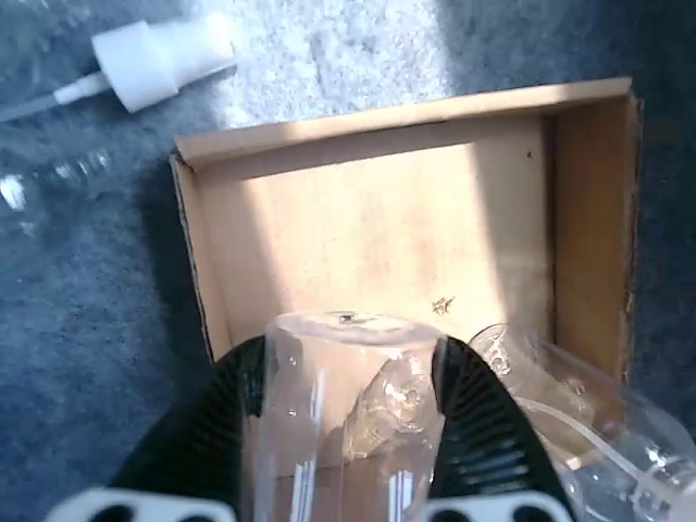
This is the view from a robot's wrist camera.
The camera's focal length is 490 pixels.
| sensor-to-cardboard box @ (x=402, y=109) distance | 14.6 cm |
| depth to point (x=337, y=219) | 18.9 cm |
| point (x=100, y=326) depth value | 17.7 cm |
| farther item, point (x=459, y=282) vs point (x=477, y=389) | Point (x=459, y=282) |
| deeper object, point (x=136, y=109) vs point (x=491, y=225) | Point (x=491, y=225) |
| point (x=523, y=494) distance from lens | 7.8 cm |
